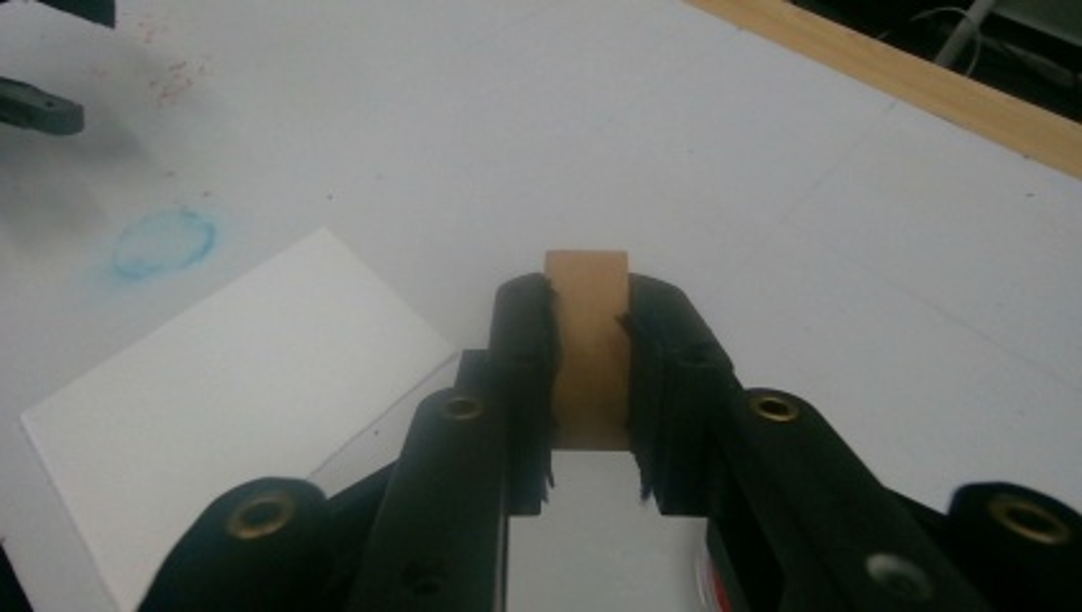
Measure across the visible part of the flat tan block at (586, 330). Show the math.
Physical span ≈ 3.5 cm
Endpoints: (586, 251), (586, 450)
Span in pixels = 450 − 251 = 199 px
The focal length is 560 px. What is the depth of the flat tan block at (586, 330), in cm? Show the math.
Depth = focal length × physical span ÷ span in pixels = 560 × 3.5 ÷ 199 = 9.8 cm
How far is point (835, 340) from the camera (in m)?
0.255
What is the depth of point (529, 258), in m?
0.277
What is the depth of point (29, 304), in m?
0.255
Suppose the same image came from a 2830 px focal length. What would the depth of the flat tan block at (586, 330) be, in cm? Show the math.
Depth = focal length × physical span ÷ span in pixels = 2830 × 3.5 ÷ 199 = 49.8 cm
